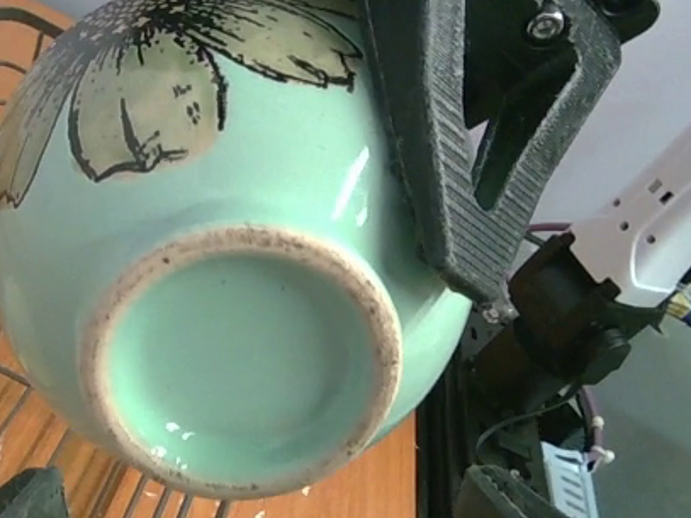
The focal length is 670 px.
Let's figure out how wide the pale mint-green bowl is. Report lengths in centimeters. Leave out the unit.
Answer: 7.6
depth from camera for the pale mint-green bowl
Report lengths in centimeters. Leave out the unit.
Answer: 10.5
